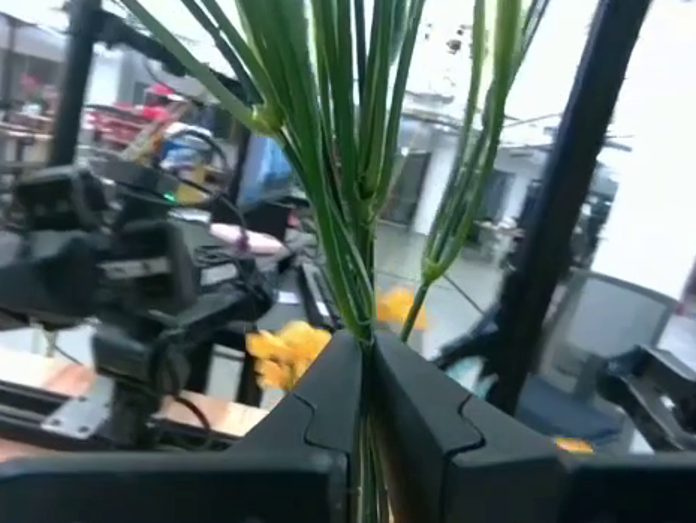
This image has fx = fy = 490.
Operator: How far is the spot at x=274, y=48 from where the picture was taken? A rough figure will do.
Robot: The depth is 10 cm.
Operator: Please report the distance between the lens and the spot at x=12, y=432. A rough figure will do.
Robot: Approximately 48 cm.
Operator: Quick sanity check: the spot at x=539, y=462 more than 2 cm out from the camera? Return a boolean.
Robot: True
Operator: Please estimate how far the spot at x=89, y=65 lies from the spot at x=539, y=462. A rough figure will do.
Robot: I get 94 cm.
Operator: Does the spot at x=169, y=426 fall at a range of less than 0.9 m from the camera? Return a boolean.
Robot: True
